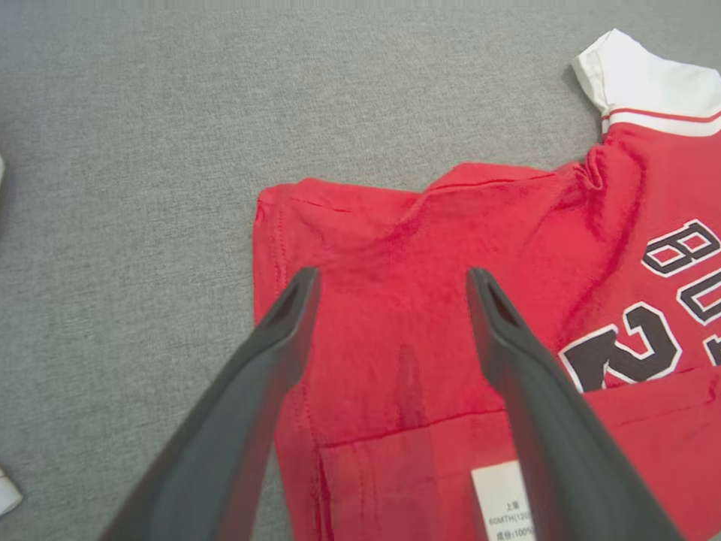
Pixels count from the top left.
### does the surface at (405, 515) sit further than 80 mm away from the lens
yes

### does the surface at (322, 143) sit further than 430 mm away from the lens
no

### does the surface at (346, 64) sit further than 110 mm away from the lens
yes

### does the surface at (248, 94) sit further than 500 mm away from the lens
no

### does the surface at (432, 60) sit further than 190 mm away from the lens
yes

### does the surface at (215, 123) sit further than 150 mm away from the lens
yes

